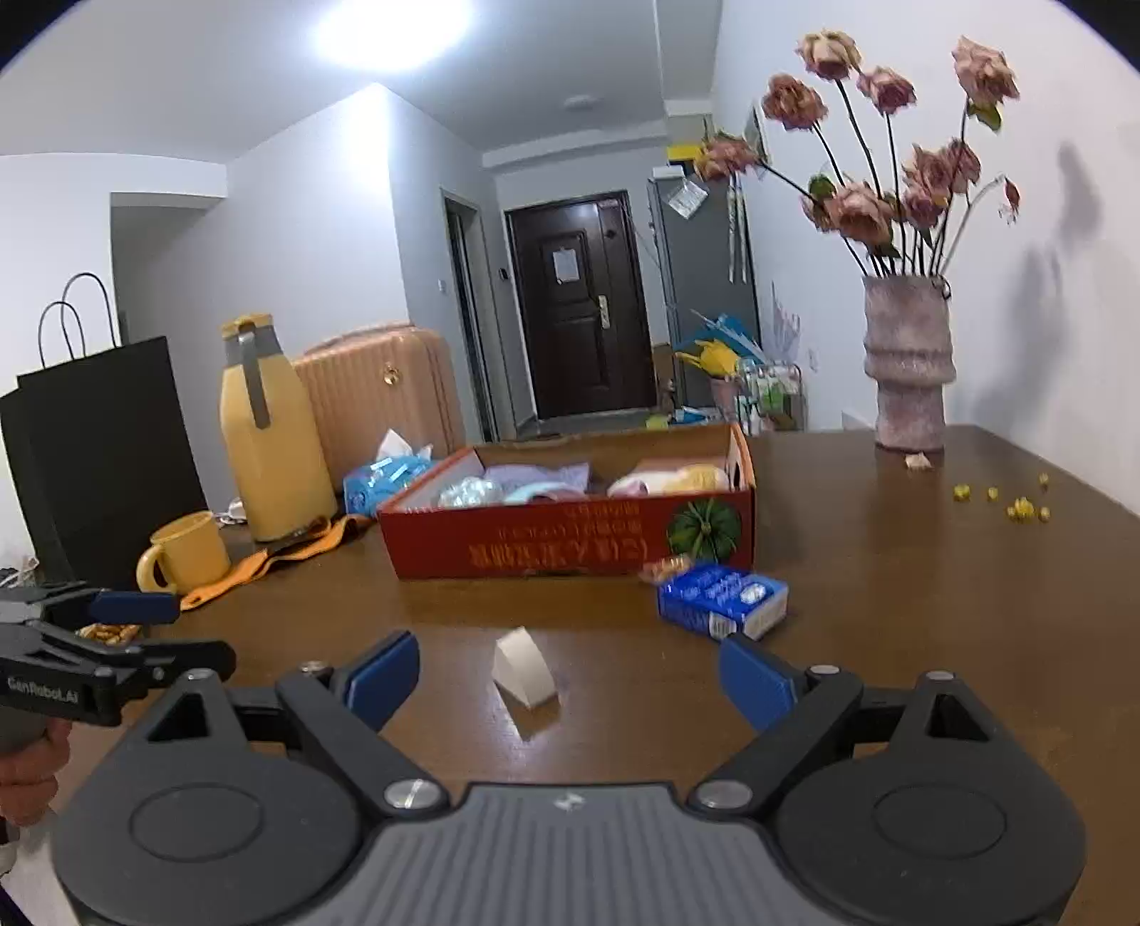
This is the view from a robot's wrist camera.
the wedge at <524, 670> vs the pack at <720, 599> nearer ... wedge
the pack at <720, 599> estimated length (cm) ... 9
camera-to-box at <571, 542> distance (cm) ... 43
